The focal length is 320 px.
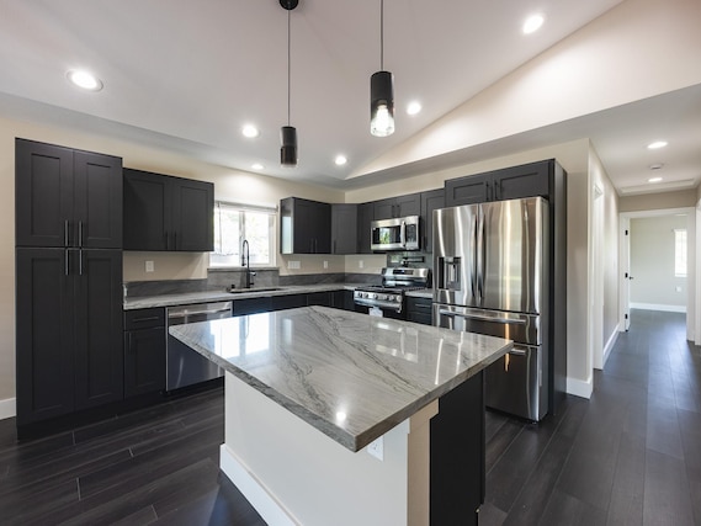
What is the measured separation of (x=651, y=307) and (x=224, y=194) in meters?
10.0

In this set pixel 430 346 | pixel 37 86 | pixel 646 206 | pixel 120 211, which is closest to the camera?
pixel 430 346

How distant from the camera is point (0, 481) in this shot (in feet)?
6.07

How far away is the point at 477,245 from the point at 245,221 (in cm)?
292

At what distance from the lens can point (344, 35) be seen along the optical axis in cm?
229

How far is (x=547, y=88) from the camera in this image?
267 cm

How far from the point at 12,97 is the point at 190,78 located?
1.29 metres

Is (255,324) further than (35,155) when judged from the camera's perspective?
No

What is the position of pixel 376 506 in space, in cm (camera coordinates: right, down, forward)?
(9, 85, 110)

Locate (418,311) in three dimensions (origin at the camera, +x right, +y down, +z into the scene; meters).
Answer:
(0.77, 0.55, 3.63)

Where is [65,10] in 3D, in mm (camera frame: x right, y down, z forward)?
(-1657, -1470, 1813)

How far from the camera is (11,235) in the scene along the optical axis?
261 centimetres

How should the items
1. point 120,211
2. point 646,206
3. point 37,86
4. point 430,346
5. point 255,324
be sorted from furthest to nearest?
1. point 646,206
2. point 120,211
3. point 37,86
4. point 255,324
5. point 430,346

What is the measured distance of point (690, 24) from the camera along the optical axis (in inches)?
80.8

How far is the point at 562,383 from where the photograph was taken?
9.74 feet

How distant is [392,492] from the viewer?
3.43ft

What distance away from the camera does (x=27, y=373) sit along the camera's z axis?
91.2 inches

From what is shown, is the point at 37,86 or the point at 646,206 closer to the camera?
the point at 37,86

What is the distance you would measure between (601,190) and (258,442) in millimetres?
4425

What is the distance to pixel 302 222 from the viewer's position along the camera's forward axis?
4457 millimetres

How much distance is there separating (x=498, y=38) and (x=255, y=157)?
2.56 meters

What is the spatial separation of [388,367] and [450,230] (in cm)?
217

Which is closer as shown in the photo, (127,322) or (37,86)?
(37,86)
